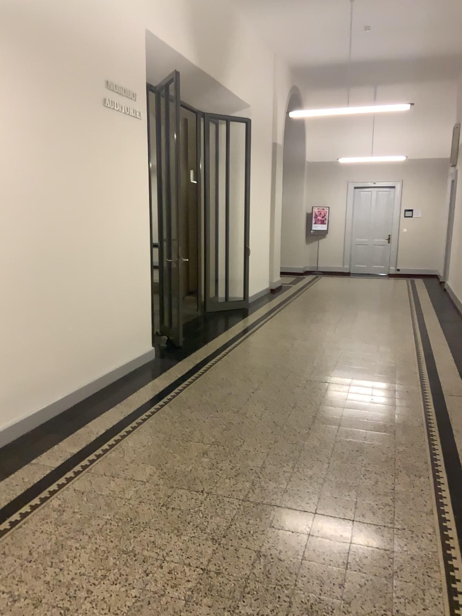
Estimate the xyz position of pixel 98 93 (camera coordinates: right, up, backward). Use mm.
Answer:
(-1100, 1736, -4301)

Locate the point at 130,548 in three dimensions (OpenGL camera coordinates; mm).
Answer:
(-473, -1168, -2426)

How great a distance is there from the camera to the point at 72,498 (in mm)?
2852

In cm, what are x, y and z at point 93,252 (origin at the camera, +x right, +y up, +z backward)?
(-117, 42, -441)

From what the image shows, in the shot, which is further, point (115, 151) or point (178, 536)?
point (115, 151)

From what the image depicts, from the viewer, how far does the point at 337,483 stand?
3029mm

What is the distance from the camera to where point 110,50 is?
4.41m

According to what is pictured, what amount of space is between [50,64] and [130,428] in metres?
2.71

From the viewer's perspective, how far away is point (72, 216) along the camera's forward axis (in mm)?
4098

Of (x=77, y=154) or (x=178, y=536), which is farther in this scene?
(x=77, y=154)

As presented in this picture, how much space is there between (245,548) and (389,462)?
129 centimetres

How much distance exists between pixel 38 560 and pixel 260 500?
116 centimetres

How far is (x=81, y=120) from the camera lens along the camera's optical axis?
4.12m

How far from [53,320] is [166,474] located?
1.56 metres

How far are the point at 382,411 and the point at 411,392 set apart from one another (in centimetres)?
57

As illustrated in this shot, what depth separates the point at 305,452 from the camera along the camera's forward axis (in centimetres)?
344

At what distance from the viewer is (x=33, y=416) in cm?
381

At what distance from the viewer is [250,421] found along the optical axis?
3.97 meters

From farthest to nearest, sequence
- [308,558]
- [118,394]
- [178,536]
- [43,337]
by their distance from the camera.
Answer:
[118,394], [43,337], [178,536], [308,558]

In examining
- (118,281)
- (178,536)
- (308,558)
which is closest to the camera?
(308,558)

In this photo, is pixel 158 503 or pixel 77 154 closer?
pixel 158 503

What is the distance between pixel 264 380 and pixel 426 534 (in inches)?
96.6

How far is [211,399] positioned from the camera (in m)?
4.42
